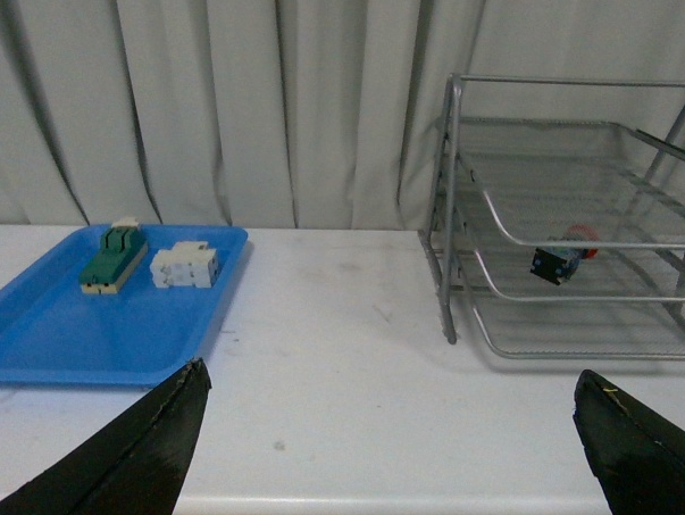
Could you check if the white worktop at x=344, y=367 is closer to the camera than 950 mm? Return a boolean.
True
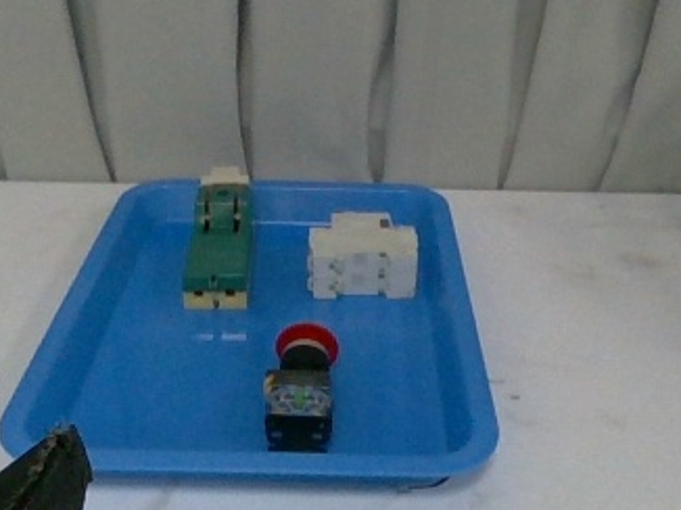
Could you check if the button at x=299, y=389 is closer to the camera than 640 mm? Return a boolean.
True
